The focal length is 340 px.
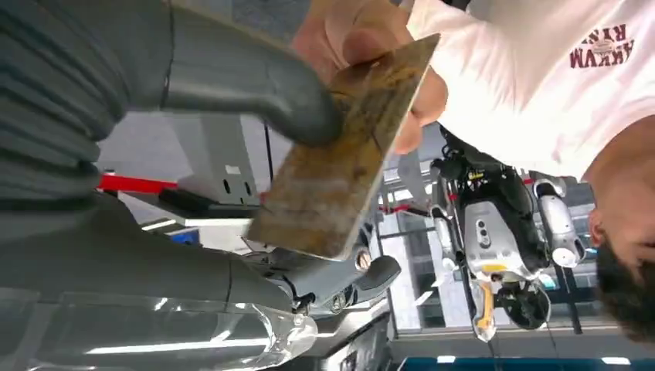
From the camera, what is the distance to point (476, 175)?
1.73m

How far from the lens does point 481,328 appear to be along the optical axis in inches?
61.41

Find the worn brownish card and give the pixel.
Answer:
[341, 162]
